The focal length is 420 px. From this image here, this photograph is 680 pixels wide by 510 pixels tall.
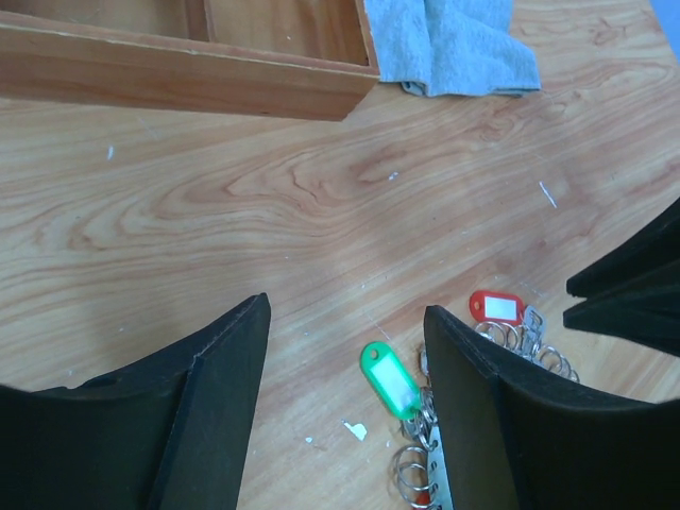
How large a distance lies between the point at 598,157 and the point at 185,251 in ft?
1.28

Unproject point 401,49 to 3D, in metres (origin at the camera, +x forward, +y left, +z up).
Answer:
(0.277, -0.037, 0.141)

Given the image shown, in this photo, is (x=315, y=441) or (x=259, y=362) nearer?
(x=259, y=362)

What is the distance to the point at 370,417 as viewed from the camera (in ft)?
0.76

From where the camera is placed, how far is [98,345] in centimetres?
18.1

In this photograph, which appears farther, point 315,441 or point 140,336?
point 315,441

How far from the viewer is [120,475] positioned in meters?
0.06

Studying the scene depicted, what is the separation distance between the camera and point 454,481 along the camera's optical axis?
0.10m

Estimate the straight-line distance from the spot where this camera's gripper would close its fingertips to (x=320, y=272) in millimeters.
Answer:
90

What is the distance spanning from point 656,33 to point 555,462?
26.51 inches

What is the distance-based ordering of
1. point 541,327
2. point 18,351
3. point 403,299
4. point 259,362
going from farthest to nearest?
point 541,327, point 403,299, point 18,351, point 259,362

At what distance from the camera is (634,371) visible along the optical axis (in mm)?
348

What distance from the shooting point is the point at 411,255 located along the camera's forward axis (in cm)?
26.9

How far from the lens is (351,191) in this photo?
260 millimetres

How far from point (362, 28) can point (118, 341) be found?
0.20 m

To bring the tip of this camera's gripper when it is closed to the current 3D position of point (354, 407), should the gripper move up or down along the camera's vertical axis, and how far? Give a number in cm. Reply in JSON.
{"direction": "down", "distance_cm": 6.3}

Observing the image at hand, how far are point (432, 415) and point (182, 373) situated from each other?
195 mm

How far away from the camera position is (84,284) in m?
0.18

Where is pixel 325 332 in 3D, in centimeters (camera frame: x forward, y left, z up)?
(23.1, 1.2, -4.1)

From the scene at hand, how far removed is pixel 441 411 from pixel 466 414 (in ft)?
0.08

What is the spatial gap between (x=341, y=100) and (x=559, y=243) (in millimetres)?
219

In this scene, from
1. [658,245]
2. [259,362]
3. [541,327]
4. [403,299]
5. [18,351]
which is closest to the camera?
[259,362]

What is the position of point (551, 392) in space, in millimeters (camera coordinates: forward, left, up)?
(72, -36, -23)

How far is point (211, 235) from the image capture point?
21.5 cm

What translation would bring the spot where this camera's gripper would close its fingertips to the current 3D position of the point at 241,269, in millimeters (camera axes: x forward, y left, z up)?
(68, 54, 13)

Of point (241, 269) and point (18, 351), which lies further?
point (241, 269)

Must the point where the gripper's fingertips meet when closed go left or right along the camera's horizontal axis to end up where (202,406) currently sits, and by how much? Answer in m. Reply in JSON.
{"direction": "left", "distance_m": 0.028}
